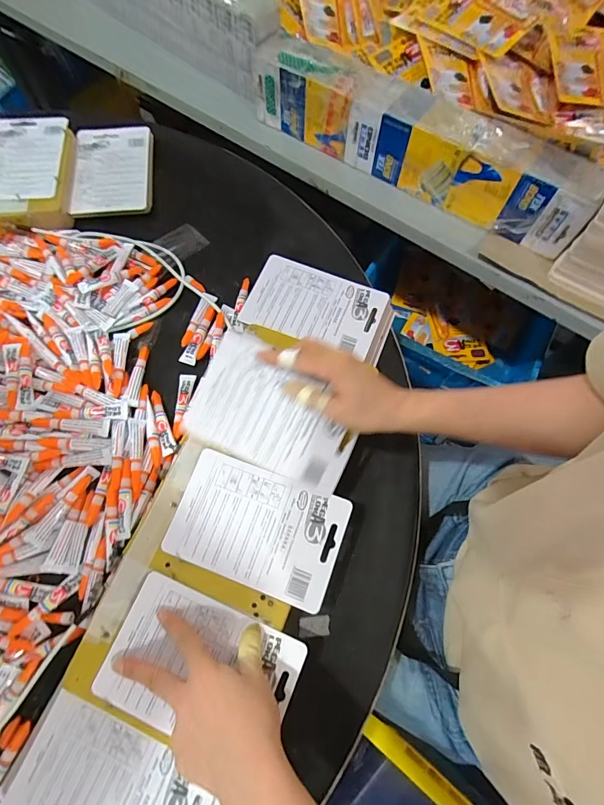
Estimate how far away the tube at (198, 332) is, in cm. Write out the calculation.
Opposite edges: (209, 305), (184, 363)
Actual size ≈ 8.2 cm
Size in pixels = sqrt((209 - 184)^2 + (363 - 305)^2) = 63 px
Focal length ≈ 390 px
Distance = focal length * actual size / size in pixels = 390 * 8.2 / 63 = 50.8 cm
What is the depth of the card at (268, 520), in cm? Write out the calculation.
Opposite edges: (179, 501), (336, 560)
Actual size ≈ 16.6 cm
Size in pixels = sqrt((336 - 179)^2 + (560 - 501)^2) = 168 px
Distance = focal length * actual size / size in pixels = 390 * 16.6 / 168 = 38.5 cm
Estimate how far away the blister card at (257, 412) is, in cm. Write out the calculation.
Opposite edges: (200, 379), (352, 450)
Actual size ≈ 16.6 cm
Size in pixels = sqrt((352 - 200)^2 + (450 - 379)^2) = 168 px
Distance = focal length * actual size / size in pixels = 390 * 16.6 / 168 = 38.5 cm
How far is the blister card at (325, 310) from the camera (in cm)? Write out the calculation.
Opposite edges: (249, 294), (386, 340)
Actual size ≈ 18.1 cm
Size in pixels = sqrt((386 - 249)^2 + (340 - 294)^2) = 145 px
Distance = focal length * actual size / size in pixels = 390 * 18.1 / 145 = 48.7 cm
